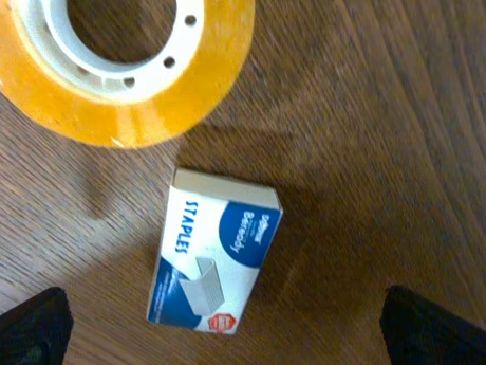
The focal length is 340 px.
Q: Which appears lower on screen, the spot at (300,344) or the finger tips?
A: In the shot, the spot at (300,344) appears lower than the finger tips.
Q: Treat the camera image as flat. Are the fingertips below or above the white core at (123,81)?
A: The fingertips appear below the white core at (123,81) in the camera image.
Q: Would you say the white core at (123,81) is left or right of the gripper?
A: For the white core at (123,81), it's left.
